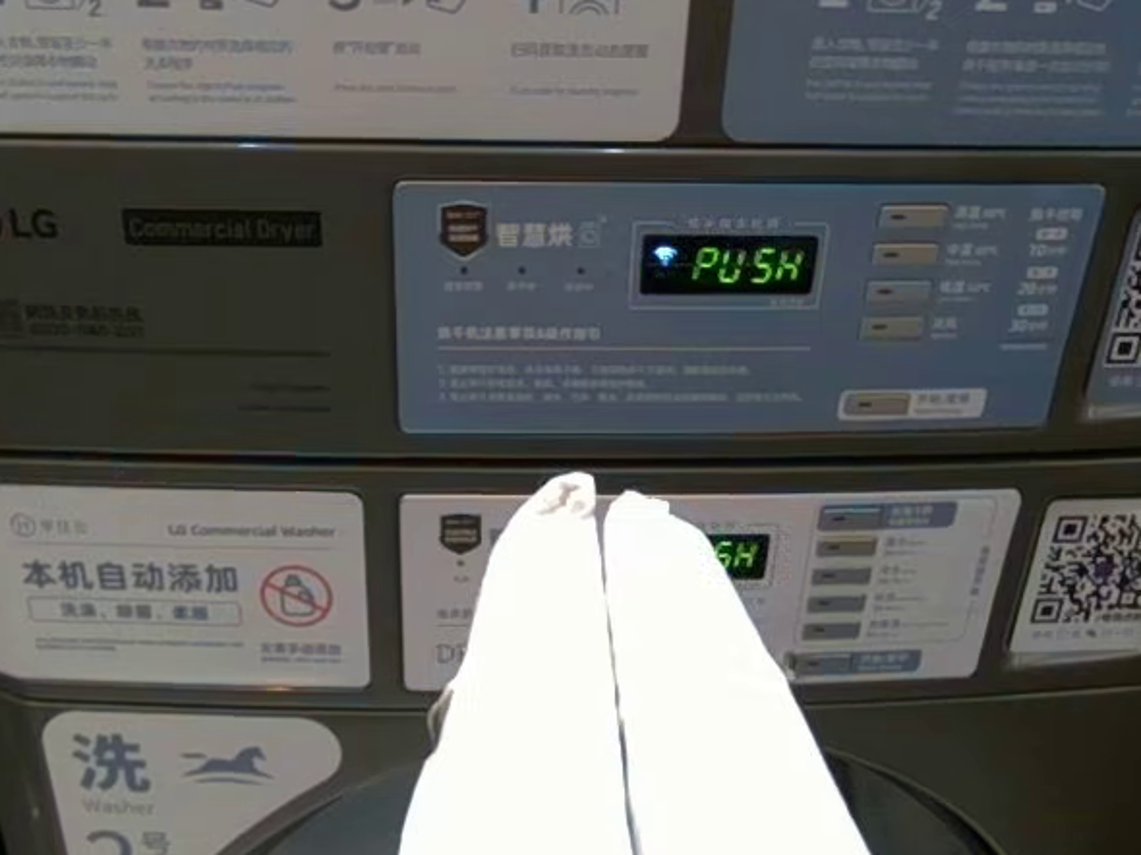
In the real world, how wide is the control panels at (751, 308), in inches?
4.0 inches wide.
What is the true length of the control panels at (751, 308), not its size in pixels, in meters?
Best guess, 0.278 meters.
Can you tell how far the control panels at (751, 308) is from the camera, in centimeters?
It's 50.7 centimeters away.
